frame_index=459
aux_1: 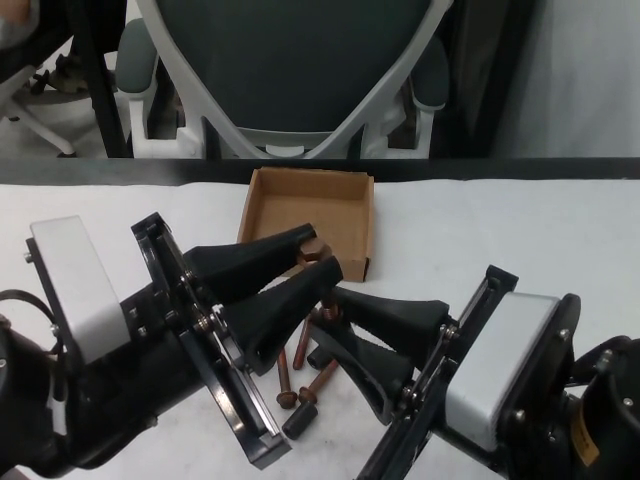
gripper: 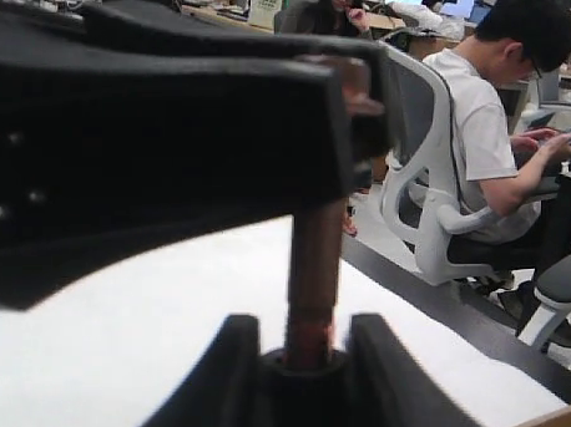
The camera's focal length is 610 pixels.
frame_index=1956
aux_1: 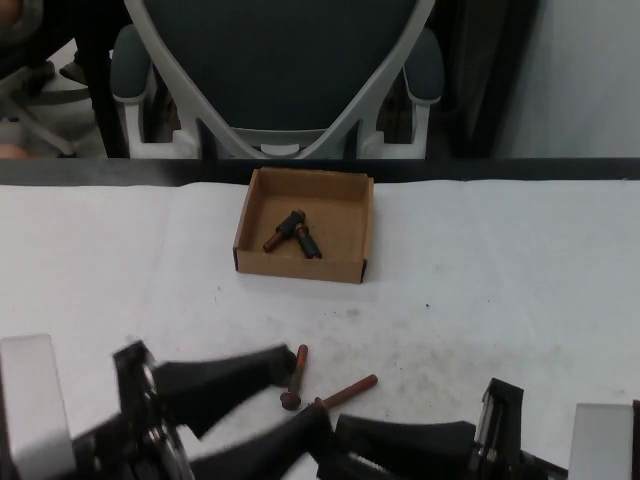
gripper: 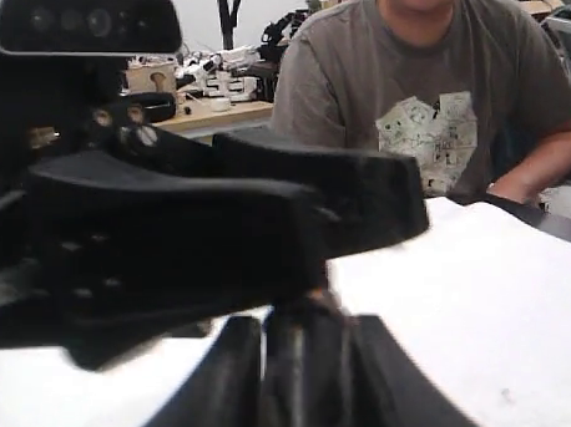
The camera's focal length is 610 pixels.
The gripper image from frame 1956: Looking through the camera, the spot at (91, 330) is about 16 cm away.
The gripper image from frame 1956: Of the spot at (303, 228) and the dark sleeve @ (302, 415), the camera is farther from the spot at (303, 228).
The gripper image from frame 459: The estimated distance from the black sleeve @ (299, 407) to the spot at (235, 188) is 4 cm.
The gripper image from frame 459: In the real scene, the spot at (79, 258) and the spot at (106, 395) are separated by 37 cm, point to point.
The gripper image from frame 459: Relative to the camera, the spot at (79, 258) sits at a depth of 11 cm.
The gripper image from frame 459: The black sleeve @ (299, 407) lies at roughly 10 cm from the camera.
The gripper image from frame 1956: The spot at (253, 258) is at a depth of 14 cm.
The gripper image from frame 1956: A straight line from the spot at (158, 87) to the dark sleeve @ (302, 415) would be 205 cm long.
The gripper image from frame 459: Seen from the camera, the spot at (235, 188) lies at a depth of 10 cm.
